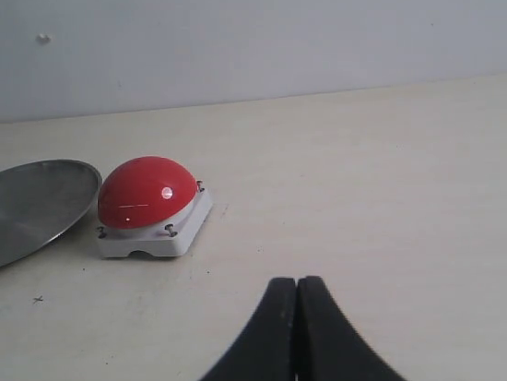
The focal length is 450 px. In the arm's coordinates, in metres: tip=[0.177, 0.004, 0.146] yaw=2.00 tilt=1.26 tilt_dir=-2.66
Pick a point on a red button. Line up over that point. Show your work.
Red button: at (145, 192)
Where the gripper would land: below the image
Offset right in the image ~ -0.151 m
Offset up in the image ~ 0.240 m
Image right, in the arm's axes = (cos(yaw), sin(yaw)) = (cos(2.00), sin(2.00)) = (-0.416, 0.909)
Image up, in the arm's axes = (-sin(yaw), cos(yaw)) = (-0.909, -0.416)
Move = offset right * image right + offset up * image up = -0.151 * (-0.416, 0.909) + 0.240 * (-0.909, -0.416) = (-0.155, -0.237) m
New position = tip + move = (0.177, 0.004) + (-0.155, -0.237) = (0.022, -0.233) m
Distance to move = sqrt((-0.155)**2 + (-0.237)**2) = 0.283 m
Lined up before moving (within 0.02 m)? 0.283 >= 0.02, so no
